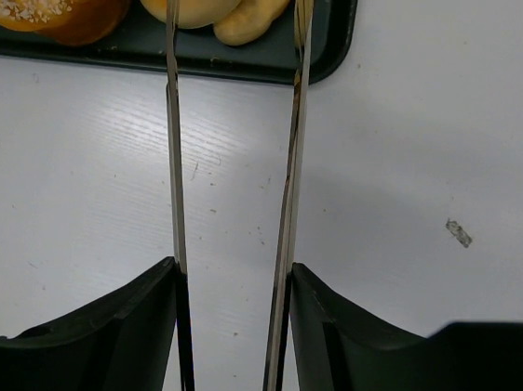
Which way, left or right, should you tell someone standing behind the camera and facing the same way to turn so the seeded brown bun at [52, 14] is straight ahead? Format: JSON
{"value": "left"}
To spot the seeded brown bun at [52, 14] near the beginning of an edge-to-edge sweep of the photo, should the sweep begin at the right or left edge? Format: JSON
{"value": "left"}
